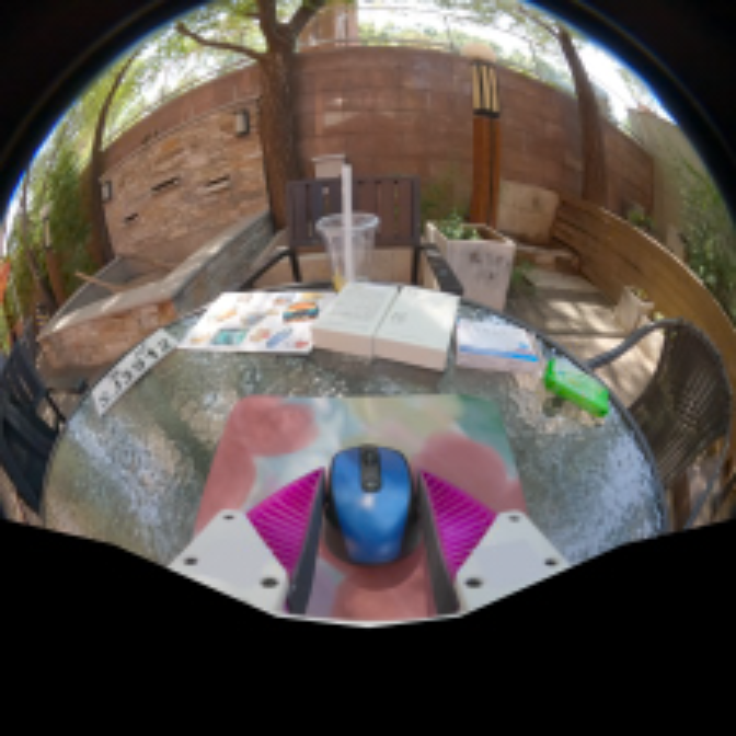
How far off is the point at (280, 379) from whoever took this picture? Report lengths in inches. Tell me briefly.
From where the picture was taken, the point at (280, 379) is about 11.5 in away.

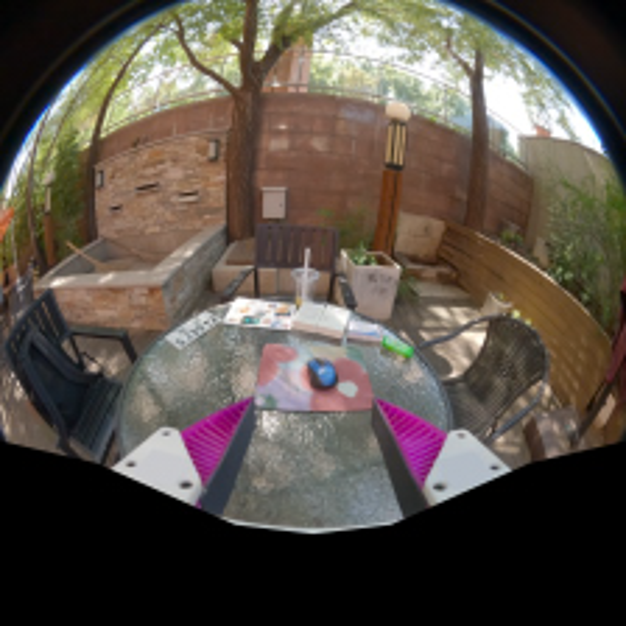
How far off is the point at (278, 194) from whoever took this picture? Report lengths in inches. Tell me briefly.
From where the picture was taken, the point at (278, 194) is about 116.1 in away.

